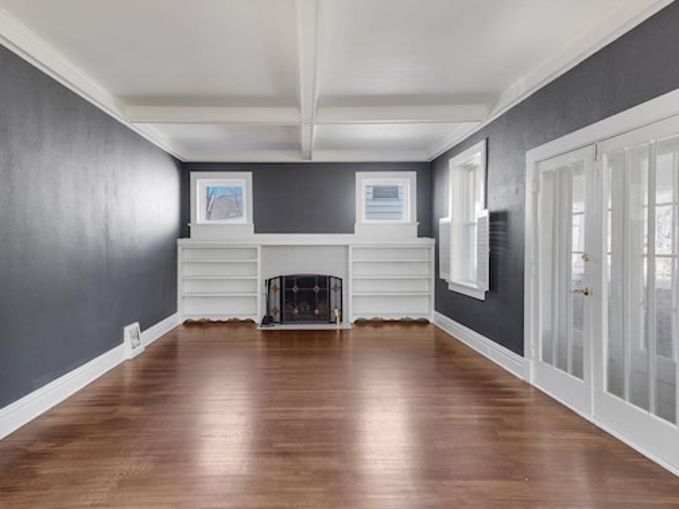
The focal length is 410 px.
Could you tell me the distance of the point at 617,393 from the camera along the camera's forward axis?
2.89 meters

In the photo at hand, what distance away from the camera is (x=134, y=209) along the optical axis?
15.4 feet

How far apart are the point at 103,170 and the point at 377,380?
3.36 meters

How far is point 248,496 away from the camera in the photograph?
205cm

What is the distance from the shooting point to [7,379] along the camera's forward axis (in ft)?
8.55

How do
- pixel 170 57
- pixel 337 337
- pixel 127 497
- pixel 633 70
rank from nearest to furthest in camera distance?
pixel 127 497, pixel 633 70, pixel 170 57, pixel 337 337

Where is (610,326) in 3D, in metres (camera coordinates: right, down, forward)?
(1.82, 0.49, 2.94)

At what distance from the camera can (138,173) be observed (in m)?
4.86

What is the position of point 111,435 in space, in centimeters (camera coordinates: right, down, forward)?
(-152, 120, 265)

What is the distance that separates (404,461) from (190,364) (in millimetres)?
2716

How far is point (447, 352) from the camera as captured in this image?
16.4 feet

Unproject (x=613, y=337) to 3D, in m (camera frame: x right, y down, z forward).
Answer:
(1.83, 0.56, 2.91)

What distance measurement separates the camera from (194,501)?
1999 mm

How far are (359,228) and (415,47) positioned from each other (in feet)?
12.7

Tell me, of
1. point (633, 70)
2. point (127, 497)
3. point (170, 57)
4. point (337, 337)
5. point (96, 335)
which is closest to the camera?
point (127, 497)

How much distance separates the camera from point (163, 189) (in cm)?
577

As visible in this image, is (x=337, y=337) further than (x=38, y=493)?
Yes

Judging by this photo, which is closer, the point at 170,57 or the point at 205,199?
the point at 170,57

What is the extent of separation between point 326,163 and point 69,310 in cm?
452

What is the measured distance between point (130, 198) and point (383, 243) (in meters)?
3.81

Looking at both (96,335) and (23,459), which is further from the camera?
(96,335)

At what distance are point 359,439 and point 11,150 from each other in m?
3.03

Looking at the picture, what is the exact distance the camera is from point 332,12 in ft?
8.75
